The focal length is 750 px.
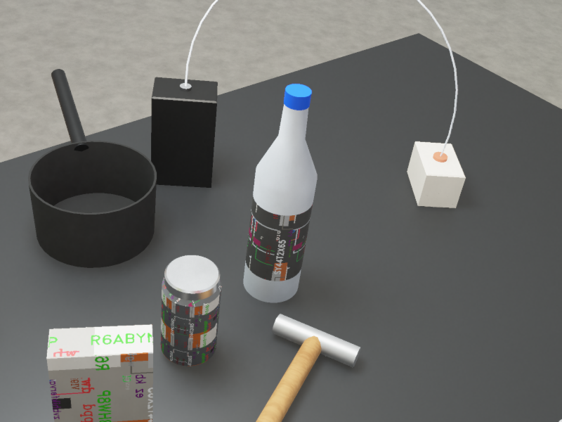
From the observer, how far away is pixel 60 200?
1106 mm

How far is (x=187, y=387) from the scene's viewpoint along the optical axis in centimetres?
87.5

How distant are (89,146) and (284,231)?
1.132ft

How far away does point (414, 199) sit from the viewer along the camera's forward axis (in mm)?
1221

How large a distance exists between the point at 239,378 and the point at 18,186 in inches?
19.06

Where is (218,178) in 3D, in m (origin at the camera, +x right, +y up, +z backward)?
(-0.101, 0.051, -1.204)

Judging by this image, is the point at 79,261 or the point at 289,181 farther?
the point at 79,261

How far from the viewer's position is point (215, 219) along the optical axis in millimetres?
1122

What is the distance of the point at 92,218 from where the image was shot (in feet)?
3.14

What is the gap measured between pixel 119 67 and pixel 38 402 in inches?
87.25

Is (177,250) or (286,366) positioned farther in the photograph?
(177,250)

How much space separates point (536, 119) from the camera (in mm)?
1478

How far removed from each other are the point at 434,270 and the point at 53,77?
0.65m

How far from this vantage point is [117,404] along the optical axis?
0.73 metres

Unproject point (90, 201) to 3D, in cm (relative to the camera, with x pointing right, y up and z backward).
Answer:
(-28.5, 1.4, -111.6)

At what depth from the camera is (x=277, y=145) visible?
0.88m

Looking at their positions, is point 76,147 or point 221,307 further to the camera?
point 76,147

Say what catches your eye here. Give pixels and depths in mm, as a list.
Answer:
- hammer [303, 362]: 892 mm
- bottle [282, 205]: 898 mm
